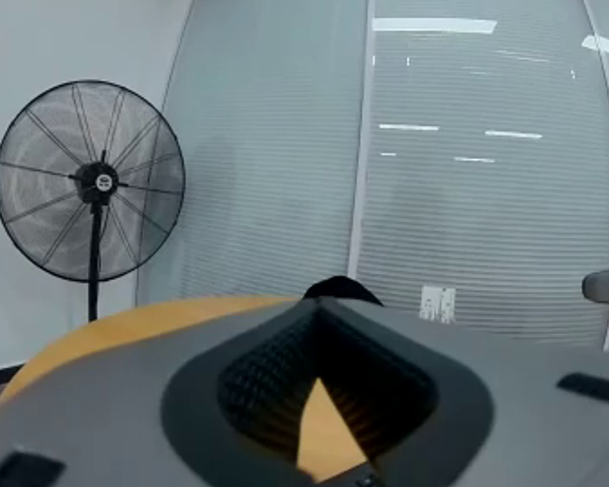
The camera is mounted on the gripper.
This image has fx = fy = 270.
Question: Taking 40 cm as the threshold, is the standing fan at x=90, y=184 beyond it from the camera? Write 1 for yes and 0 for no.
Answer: 1

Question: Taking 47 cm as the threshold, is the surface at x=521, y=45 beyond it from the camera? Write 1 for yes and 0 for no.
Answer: 1

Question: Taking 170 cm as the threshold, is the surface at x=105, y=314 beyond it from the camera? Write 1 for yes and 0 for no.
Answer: 0

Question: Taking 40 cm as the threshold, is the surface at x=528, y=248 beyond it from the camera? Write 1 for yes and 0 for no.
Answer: 1

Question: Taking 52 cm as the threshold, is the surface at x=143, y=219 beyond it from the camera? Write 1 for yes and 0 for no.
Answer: 1

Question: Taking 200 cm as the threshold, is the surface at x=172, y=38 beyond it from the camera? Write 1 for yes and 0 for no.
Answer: 0

